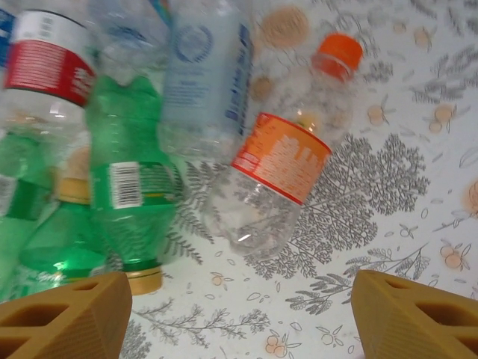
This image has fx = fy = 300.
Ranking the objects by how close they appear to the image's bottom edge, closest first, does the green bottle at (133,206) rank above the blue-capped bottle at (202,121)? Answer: yes
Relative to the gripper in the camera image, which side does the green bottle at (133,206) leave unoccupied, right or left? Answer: right
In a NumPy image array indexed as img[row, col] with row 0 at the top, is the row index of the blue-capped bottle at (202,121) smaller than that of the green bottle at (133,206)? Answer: yes
